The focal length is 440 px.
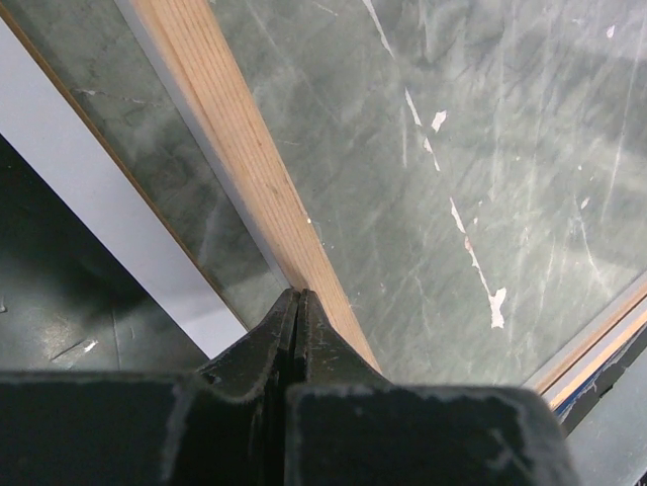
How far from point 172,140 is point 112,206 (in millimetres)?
25

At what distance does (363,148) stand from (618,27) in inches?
6.10

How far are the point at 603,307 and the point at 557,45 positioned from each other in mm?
231

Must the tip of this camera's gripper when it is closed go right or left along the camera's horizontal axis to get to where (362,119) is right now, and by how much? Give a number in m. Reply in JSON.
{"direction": "right", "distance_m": 0.022}

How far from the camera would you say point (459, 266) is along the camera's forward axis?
0.222 m

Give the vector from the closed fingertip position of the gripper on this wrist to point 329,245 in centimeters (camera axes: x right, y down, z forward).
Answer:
(1.0, -1.7, 2.3)

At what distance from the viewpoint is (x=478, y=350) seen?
0.266 m

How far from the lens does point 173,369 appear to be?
153 millimetres

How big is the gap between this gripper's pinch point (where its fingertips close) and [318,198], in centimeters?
3.7

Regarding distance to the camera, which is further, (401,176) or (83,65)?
(401,176)

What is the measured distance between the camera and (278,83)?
136 mm

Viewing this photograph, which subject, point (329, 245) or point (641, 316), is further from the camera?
point (641, 316)

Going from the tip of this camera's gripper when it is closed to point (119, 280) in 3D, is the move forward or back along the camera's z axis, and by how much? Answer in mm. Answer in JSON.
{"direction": "back", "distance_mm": 18}

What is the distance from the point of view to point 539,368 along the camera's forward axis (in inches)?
12.75

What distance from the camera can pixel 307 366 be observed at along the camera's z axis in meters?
0.082

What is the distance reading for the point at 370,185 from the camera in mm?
171

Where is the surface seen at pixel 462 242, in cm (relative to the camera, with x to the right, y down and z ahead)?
(6.8, 0.0, 21.6)

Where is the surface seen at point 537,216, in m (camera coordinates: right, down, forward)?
(0.118, -0.015, 0.241)

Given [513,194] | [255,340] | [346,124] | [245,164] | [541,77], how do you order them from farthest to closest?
[513,194], [541,77], [346,124], [245,164], [255,340]

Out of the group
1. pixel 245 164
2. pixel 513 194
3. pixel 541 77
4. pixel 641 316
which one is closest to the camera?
pixel 245 164

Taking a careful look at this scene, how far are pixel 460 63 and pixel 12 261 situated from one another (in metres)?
0.166

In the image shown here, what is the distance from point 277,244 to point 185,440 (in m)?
0.115

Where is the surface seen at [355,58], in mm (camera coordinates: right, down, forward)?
(11, -62, 146)

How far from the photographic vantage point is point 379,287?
0.197m

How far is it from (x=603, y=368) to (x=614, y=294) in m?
0.081

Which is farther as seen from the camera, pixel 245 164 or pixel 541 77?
pixel 541 77

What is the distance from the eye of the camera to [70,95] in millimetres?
107
